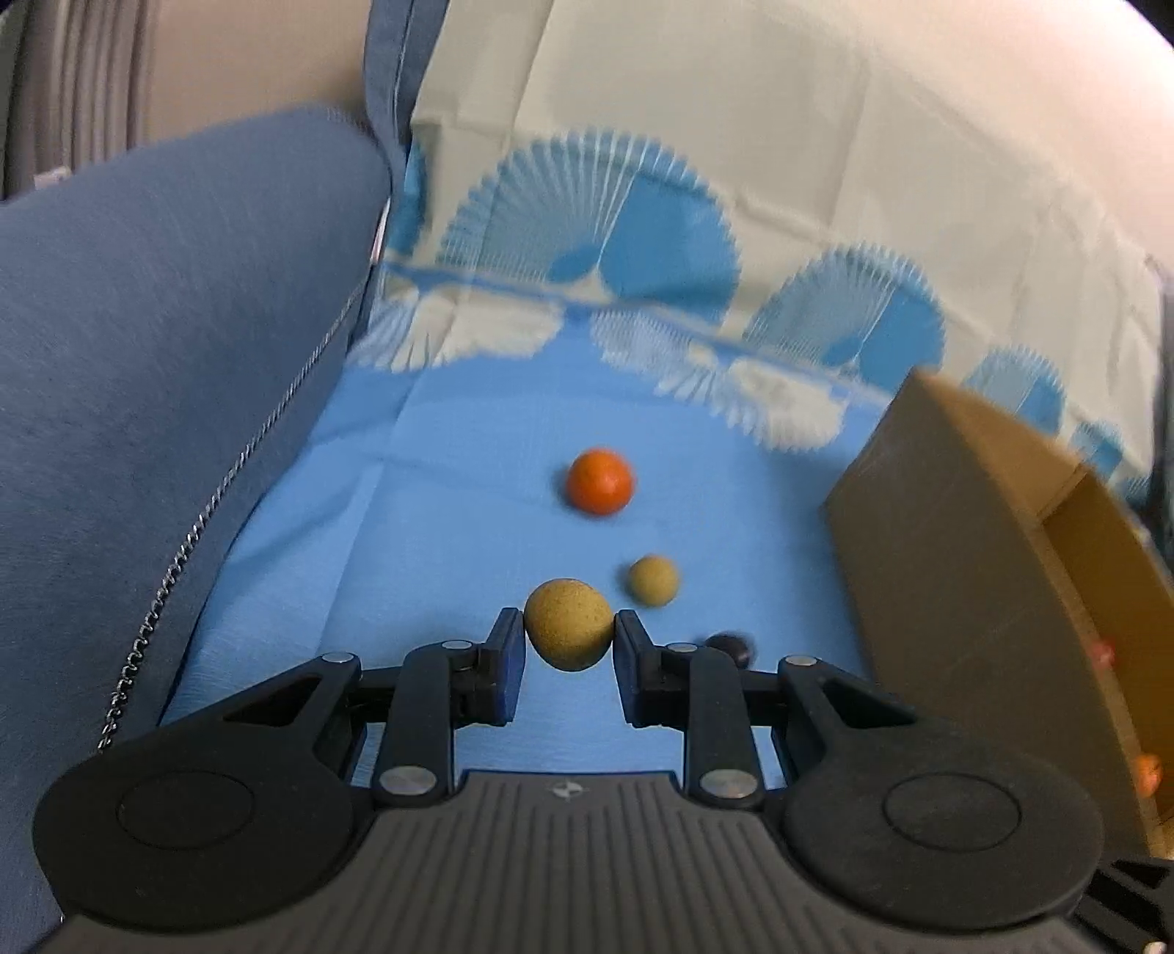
How wide is the small orange fruit located at (601, 481) where the fingers would close on it?
3.9 centimetres or so.

Next: the rough yellow-tan round fruit located at (569, 617) or the cardboard box, which is closer to the camera?
The rough yellow-tan round fruit, I think.

the depth at the small orange fruit located at (601, 481)?
The small orange fruit located at (601, 481) sits about 30.6 centimetres away.

